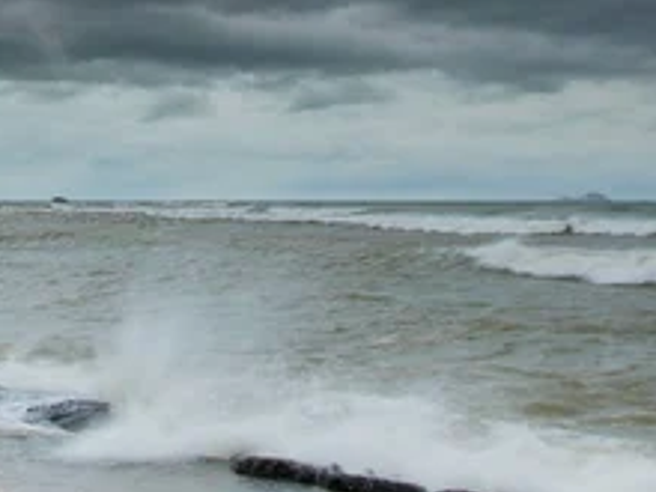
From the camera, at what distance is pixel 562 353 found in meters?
17.2

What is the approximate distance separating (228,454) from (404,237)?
47.8 m

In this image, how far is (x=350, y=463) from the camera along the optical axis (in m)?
9.83

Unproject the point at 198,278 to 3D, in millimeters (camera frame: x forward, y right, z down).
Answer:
(32602, -2805, 718)

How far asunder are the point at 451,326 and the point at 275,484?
1146cm

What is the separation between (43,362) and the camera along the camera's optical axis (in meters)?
17.6

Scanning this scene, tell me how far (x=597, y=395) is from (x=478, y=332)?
249 inches

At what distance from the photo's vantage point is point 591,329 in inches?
789

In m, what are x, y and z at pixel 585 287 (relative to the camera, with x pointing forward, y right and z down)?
(29.18, 5.06, 0.82)

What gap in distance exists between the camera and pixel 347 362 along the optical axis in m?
16.5

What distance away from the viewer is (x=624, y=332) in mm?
19754

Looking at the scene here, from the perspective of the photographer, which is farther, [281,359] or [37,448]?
[281,359]

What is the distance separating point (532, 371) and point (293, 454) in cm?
594

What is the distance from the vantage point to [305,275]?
109 feet

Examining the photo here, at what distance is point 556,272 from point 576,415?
834 inches

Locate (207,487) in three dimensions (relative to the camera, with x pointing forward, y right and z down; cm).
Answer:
(931, -75, 151)

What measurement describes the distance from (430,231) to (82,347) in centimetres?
4792

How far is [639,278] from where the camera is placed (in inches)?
1249

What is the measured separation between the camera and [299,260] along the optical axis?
4015cm
